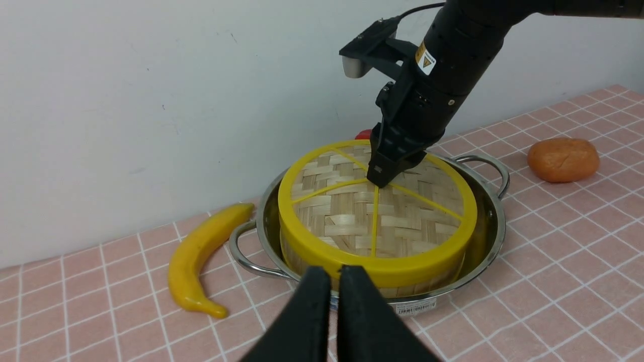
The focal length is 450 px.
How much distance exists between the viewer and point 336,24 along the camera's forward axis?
0.56 metres

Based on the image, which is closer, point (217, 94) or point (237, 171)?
point (217, 94)

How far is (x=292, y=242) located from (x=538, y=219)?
0.32m

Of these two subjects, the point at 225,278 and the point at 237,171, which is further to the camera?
the point at 237,171

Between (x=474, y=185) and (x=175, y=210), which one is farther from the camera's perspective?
(x=175, y=210)

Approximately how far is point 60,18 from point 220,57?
160 mm

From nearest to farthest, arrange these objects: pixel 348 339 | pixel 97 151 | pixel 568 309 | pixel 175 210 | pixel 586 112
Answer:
pixel 348 339 < pixel 568 309 < pixel 97 151 < pixel 175 210 < pixel 586 112

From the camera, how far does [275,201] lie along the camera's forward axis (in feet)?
1.78

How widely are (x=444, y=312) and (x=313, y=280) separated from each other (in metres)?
0.40

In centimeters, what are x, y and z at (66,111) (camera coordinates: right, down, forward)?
(-27.9, -8.1, 49.4)

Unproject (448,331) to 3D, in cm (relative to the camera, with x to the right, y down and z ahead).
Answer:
(12.3, 14.4, 45.3)

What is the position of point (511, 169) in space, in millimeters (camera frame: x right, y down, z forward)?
(273, -25, 664)

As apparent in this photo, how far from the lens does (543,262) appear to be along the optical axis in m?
0.52

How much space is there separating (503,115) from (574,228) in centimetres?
27.9

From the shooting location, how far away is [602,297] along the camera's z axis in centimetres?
47.7

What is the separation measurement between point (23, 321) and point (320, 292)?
1.772 feet

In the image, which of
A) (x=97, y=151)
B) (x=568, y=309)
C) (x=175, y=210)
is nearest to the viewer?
(x=568, y=309)

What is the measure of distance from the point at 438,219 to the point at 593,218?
0.25 m

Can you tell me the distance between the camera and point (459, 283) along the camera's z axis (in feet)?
1.41

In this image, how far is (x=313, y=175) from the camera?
505mm

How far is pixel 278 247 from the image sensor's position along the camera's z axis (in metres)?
0.50

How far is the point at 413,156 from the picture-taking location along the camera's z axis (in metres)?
0.44

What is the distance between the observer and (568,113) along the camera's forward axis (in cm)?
79.0
